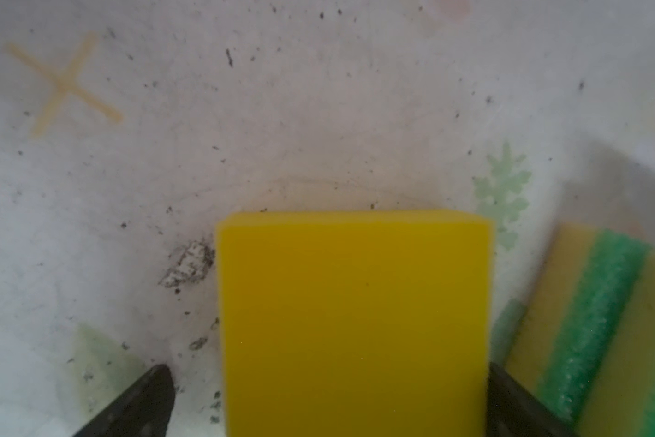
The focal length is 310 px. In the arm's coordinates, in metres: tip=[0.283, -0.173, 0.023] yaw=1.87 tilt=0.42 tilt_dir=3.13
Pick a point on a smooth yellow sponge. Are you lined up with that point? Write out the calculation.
Smooth yellow sponge: at (354, 305)
Spot straight below the gripper: (323, 386)
Gap right in the picture ≈ 0.006 m
Gap up in the picture ≈ 0.030 m
Picture right, in the arm's axes = (cos(yaw), sin(yaw)) = (cos(1.87), sin(1.87)) = (-0.295, 0.956)
Picture up, in the arm's axes = (-sin(yaw), cos(yaw)) = (-0.956, -0.295)
Move = gap right × picture right + gap up × picture up = 0.006 × (-0.295, 0.956) + 0.030 × (-0.956, -0.295) = (-0.030, -0.003) m
Target = tip + move = (0.283, -0.173) + (-0.030, -0.003) = (0.253, -0.176) m
Distance to move = √((-0.030)² + (-0.003)²) = 0.030 m
Lined up (within 0.02 m)? 0.030 ≥ 0.02, so no
